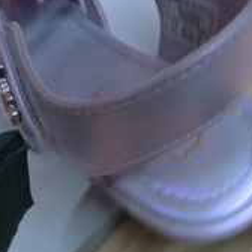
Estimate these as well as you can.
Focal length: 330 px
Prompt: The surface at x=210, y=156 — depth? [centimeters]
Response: 11.1 centimeters

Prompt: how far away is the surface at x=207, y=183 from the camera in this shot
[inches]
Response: 4.2 inches

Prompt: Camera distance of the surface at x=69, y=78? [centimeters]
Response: 13.9 centimeters

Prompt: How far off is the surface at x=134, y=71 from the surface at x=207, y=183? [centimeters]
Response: 5.0 centimeters

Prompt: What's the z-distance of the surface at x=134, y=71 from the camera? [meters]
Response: 0.125 meters

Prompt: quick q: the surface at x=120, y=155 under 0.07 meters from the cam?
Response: no

